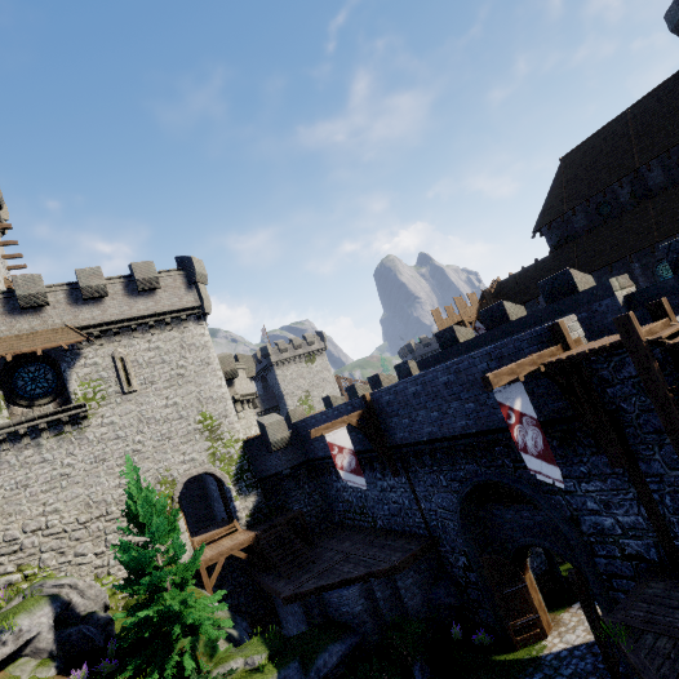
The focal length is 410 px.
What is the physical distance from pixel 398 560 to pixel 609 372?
1149 cm

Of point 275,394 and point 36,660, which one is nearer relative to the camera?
point 36,660

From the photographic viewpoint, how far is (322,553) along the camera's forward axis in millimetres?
21636

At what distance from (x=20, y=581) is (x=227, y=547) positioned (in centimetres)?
931

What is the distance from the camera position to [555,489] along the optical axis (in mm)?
12922

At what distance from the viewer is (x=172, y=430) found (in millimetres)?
24604

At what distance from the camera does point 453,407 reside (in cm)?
1507

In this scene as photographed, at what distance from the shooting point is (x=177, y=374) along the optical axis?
2574 centimetres

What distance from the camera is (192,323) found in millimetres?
27232

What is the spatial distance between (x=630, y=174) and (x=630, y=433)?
31091 millimetres

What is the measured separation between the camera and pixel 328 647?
1523 cm

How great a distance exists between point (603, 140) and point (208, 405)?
38.8 meters

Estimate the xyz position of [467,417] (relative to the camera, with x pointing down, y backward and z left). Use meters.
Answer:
(2.80, -14.61, -4.54)

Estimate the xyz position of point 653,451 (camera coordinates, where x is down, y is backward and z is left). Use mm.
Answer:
(2829, -10381, -7900)

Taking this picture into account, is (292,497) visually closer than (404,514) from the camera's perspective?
No

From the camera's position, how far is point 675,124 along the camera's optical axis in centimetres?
3051

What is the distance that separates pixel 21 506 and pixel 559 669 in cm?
2440

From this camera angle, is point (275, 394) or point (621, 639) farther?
point (275, 394)

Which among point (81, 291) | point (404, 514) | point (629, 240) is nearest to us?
point (404, 514)

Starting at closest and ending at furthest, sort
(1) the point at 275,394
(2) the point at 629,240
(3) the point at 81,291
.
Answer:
1. (3) the point at 81,291
2. (2) the point at 629,240
3. (1) the point at 275,394

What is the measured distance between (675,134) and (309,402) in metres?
51.3

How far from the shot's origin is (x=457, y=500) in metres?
16.5

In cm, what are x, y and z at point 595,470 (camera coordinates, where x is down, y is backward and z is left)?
(376, -1174, -730)
